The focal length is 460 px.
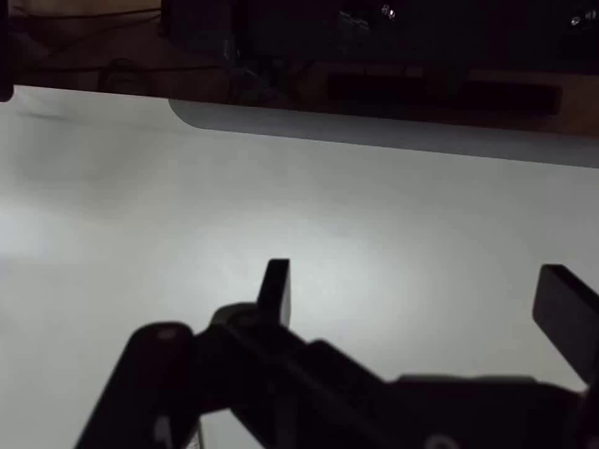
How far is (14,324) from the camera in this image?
722 mm

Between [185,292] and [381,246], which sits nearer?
[381,246]

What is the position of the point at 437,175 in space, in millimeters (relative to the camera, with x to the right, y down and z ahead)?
(167, -59, 544)

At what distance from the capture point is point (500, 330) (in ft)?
1.798

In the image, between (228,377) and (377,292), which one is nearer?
(228,377)

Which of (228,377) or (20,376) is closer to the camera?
(228,377)

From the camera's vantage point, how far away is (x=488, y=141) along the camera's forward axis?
525 millimetres

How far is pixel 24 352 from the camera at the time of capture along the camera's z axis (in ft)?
2.378

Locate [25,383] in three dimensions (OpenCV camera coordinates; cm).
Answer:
(-41.9, 24.5, 73.4)

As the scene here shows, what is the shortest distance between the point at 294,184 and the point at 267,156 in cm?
4.9

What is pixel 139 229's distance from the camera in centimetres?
65.0

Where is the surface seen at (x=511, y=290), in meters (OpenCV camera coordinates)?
(0.257, 0.080, 0.539)

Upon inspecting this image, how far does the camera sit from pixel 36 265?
0.697 meters

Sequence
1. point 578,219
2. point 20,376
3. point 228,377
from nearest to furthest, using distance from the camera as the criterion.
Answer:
1. point 228,377
2. point 578,219
3. point 20,376

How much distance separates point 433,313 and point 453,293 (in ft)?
0.120

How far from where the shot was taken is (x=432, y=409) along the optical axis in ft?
0.261

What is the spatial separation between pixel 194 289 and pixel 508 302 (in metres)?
0.411

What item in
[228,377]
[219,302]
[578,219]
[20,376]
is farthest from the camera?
[20,376]

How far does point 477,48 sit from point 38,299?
69.3 cm

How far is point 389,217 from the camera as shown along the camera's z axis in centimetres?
56.4

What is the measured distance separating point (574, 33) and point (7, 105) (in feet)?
2.410

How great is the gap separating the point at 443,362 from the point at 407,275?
121 millimetres

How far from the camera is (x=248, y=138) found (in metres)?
0.595
